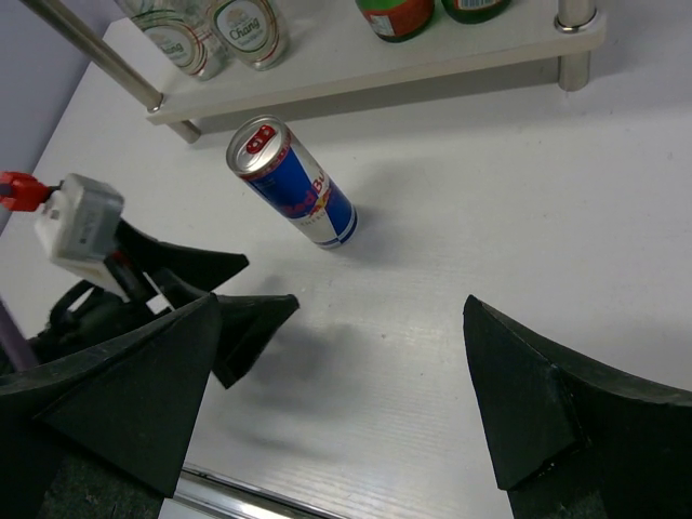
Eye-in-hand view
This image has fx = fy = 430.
(1) To pick up the can at <265, 154>, how wide is it across? Round it.
Solution: Approximately 5 cm.
(2) Tell me how far into the scene the silver shelf leg at <61, 18> sits, measured from the camera. Round it.
Solution: Approximately 41 cm.
(3) How far is the can at <265, 154> from where the picture was taken? Round it.
Solution: Approximately 30 cm.
(4) What's the biggest dimension of the can at <265, 154>? Round it.
Solution: Approximately 14 cm.
